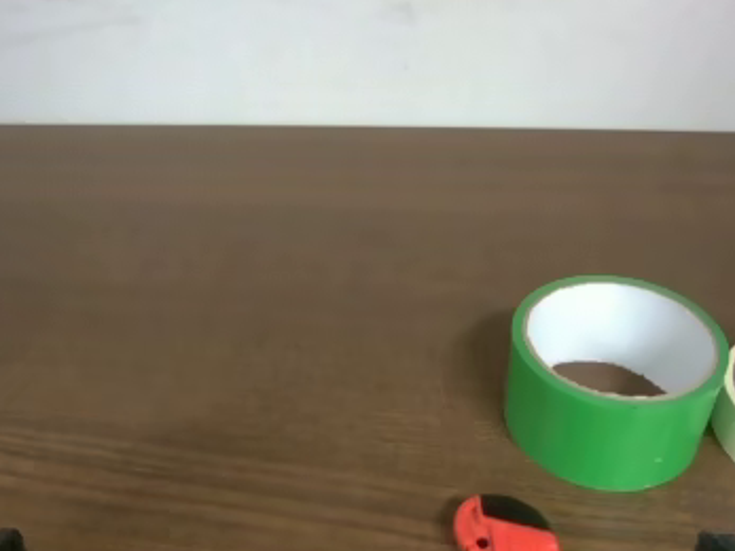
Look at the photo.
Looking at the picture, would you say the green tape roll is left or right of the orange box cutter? right
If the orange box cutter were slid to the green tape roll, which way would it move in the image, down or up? up
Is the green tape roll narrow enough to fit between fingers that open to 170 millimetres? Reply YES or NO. YES
